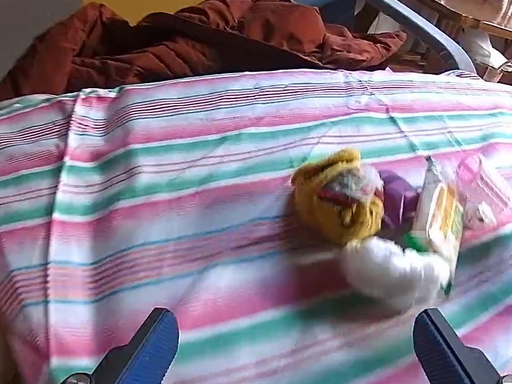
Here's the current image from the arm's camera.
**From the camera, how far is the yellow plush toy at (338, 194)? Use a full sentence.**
The yellow plush toy at (338, 194) has a depth from the camera of 8.8 inches.

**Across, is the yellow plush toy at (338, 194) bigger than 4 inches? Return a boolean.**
False

